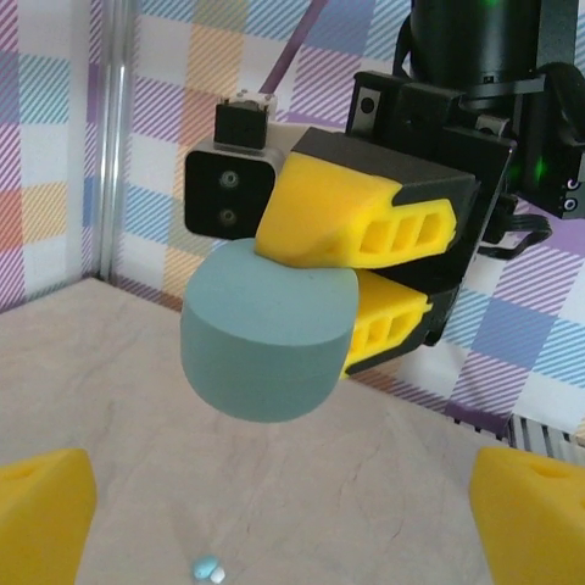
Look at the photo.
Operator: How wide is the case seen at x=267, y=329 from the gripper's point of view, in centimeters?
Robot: Close to 3.7 centimeters.
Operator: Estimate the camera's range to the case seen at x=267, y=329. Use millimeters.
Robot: The camera is 98 millimeters from the case seen at x=267, y=329.
